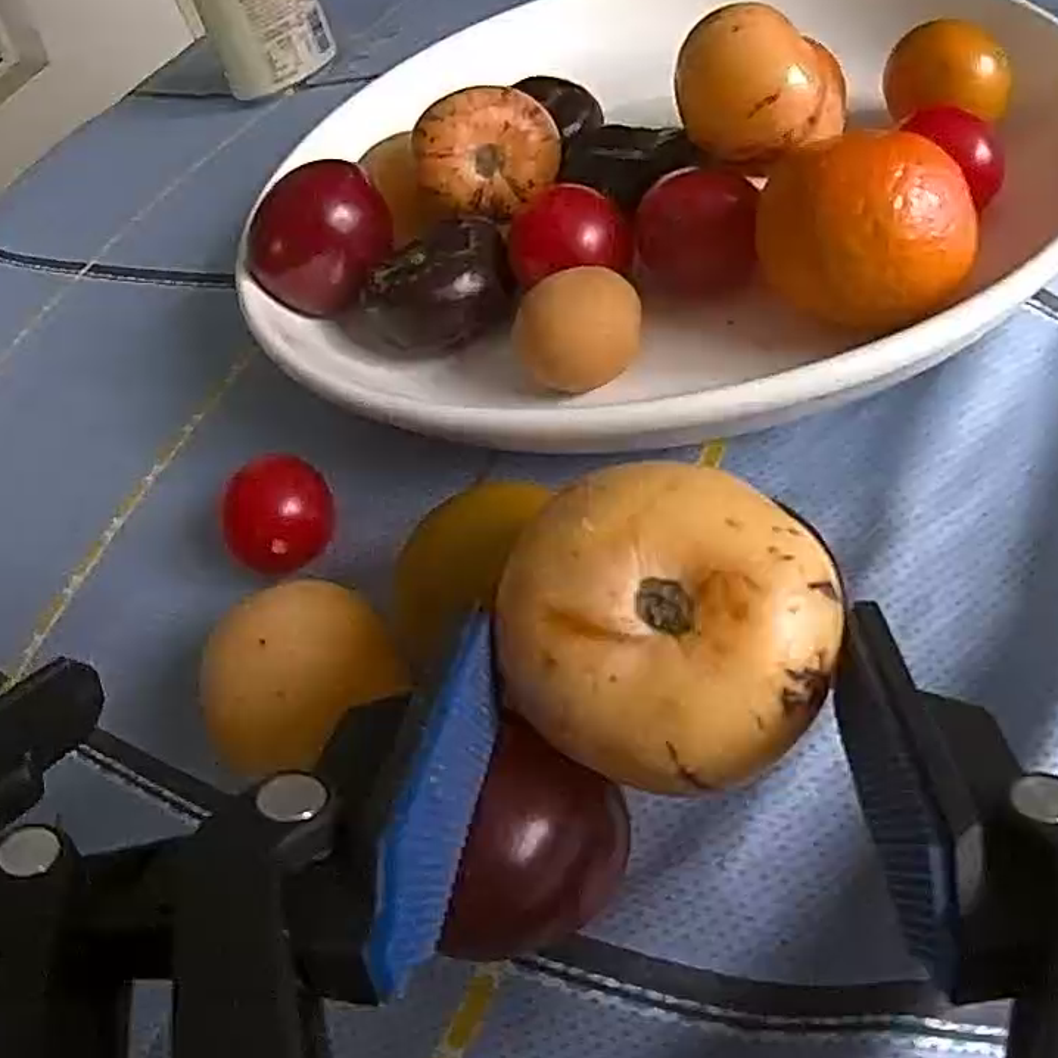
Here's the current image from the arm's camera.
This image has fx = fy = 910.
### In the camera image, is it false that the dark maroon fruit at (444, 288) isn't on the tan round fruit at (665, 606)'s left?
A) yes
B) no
A)

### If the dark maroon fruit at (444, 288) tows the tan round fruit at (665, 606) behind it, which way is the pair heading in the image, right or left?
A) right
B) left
B)

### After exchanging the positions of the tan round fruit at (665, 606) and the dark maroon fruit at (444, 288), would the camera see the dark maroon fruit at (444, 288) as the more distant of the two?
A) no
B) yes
A)

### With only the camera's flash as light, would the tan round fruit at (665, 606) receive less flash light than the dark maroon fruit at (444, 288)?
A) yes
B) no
B)

